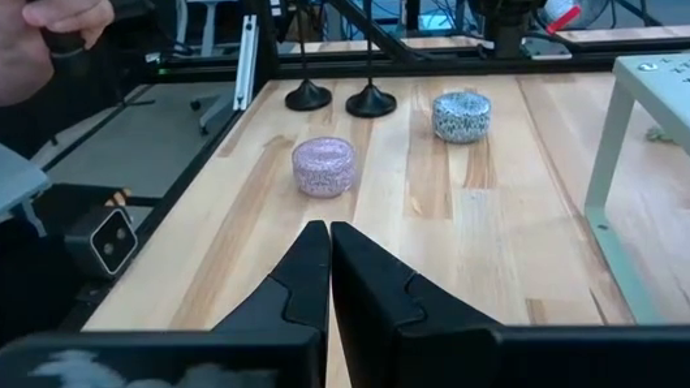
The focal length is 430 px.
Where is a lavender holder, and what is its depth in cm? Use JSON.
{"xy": [326, 154], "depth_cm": 41.3}
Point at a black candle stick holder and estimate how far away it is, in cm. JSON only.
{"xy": [311, 97], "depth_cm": 59.8}
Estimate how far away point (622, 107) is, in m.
0.30
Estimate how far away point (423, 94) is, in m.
0.59
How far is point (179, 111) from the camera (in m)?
2.77
